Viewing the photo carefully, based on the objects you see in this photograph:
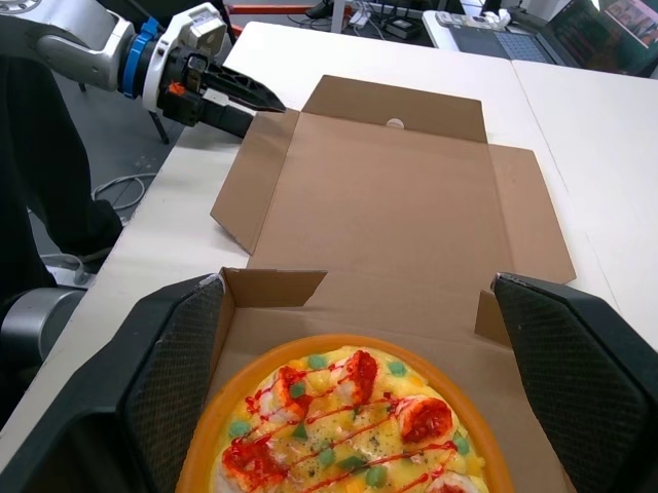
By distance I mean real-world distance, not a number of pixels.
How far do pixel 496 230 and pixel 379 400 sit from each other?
0.201 meters

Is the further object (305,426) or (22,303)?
(22,303)

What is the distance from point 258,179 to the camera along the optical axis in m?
0.355

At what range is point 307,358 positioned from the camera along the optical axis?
0.244 meters

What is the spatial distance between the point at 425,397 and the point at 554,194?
0.912 feet

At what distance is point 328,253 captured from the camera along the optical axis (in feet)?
1.048

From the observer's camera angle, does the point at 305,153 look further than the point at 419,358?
Yes

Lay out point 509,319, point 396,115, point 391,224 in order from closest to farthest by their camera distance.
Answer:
point 509,319
point 391,224
point 396,115

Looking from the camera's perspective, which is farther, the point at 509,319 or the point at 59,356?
the point at 59,356

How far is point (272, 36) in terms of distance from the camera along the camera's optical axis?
0.571 metres

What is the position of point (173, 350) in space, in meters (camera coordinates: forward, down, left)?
(0.068, 0.018, 0.027)

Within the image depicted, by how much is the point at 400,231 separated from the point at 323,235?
6.6 centimetres

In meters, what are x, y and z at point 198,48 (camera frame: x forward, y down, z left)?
(0.358, -0.179, 0.118)

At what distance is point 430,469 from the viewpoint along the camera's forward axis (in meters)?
0.202

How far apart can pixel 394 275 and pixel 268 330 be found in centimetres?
10.4

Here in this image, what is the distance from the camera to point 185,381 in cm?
7.3

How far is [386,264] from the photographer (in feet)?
1.042

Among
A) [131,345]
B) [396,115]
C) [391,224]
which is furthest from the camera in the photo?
[396,115]

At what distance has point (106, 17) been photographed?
323 mm

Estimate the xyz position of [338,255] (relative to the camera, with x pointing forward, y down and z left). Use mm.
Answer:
(319, 6, -7)

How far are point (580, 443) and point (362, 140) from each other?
0.382 meters

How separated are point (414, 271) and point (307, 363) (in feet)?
0.395

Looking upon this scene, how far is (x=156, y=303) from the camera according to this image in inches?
2.91
